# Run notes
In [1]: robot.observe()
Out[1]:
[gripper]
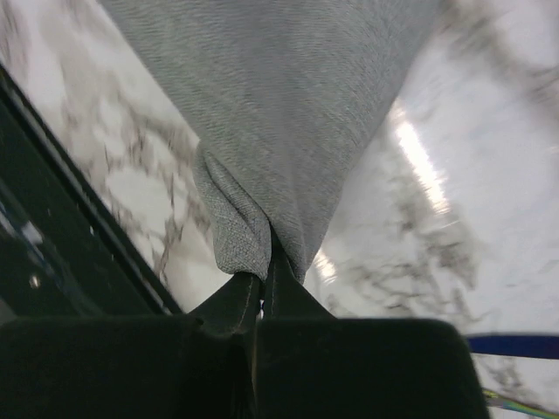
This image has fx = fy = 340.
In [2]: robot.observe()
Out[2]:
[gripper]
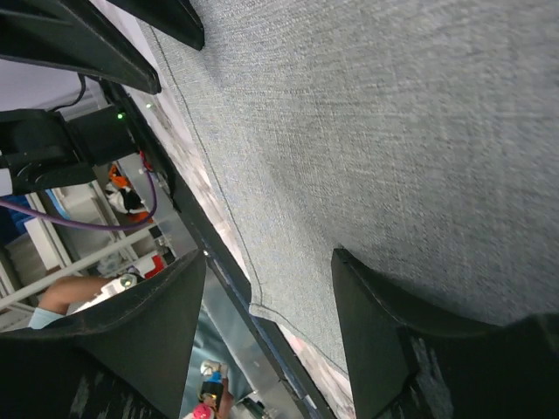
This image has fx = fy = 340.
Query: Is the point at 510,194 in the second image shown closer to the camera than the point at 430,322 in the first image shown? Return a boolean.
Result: False
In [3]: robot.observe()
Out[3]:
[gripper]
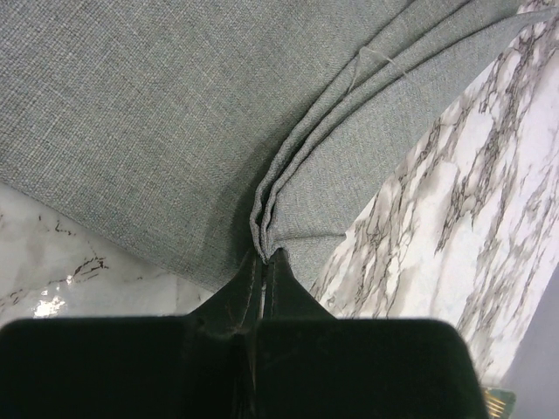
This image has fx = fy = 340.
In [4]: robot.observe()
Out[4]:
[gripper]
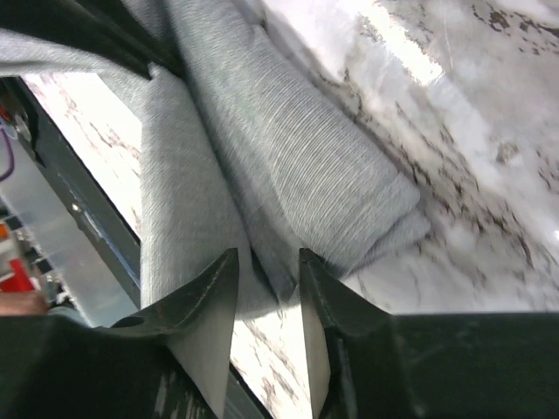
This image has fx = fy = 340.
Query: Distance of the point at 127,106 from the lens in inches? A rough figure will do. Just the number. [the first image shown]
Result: 9
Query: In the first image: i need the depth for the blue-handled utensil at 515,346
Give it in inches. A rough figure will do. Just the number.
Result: 10
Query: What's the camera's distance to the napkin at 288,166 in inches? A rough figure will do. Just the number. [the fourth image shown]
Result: 5
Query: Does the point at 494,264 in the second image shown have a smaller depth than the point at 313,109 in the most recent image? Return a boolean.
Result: True
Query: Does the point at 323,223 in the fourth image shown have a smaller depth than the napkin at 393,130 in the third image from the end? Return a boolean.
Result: False
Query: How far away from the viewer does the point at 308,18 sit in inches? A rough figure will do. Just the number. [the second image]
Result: 4
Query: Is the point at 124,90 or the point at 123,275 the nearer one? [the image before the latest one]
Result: point at 124,90
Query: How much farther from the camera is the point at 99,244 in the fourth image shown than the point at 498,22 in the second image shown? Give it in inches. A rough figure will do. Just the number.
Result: 13
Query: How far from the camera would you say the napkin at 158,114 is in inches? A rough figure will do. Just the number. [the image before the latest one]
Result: 5
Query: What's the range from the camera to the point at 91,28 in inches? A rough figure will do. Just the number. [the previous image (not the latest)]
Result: 5
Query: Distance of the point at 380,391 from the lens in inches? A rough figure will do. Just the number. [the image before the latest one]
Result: 1
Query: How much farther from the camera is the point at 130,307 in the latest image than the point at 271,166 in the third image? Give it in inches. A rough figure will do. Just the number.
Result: 11
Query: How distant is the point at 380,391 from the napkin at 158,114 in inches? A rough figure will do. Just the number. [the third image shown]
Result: 5
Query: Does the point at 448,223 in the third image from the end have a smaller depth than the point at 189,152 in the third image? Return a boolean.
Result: True
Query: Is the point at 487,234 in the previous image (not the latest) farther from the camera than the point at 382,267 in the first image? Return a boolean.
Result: True
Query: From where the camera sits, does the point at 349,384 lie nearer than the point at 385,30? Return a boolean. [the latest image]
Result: True
